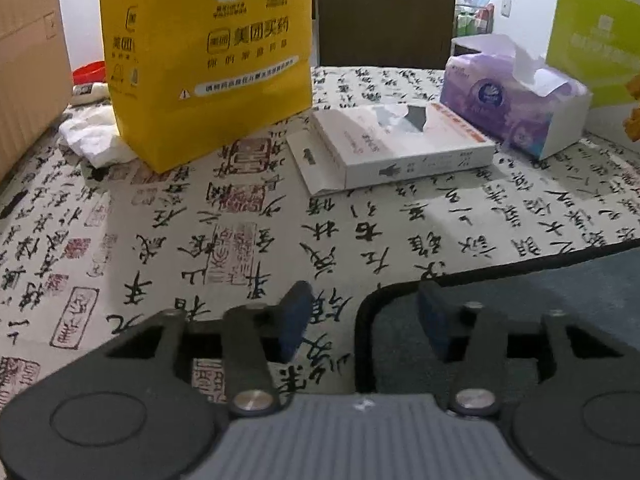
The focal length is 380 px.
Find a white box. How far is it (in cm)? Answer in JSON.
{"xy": [366, 145], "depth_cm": 27.5}
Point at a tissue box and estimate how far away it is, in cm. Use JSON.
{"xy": [521, 101], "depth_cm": 30.5}
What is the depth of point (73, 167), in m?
0.271
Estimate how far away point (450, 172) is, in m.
0.296
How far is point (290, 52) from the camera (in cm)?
30.2
